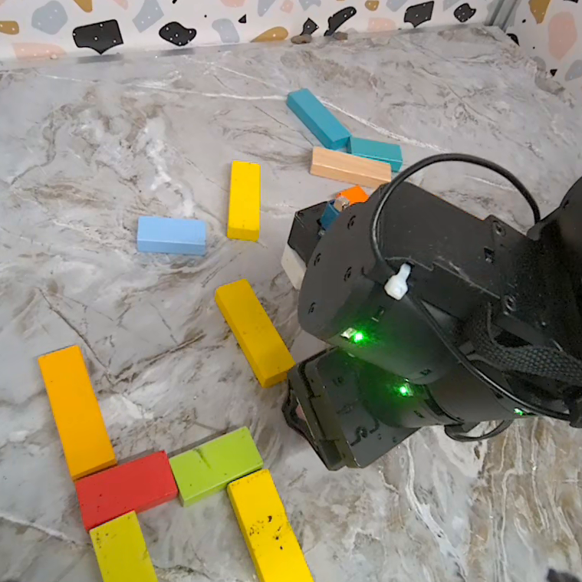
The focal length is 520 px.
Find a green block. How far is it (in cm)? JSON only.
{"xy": [214, 464], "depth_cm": 35.6}
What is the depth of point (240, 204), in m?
0.49
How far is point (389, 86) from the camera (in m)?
0.69
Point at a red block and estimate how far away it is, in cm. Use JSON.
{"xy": [126, 488], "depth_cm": 33.6}
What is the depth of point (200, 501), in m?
0.35
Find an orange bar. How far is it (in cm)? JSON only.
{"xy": [77, 409], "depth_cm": 35.8}
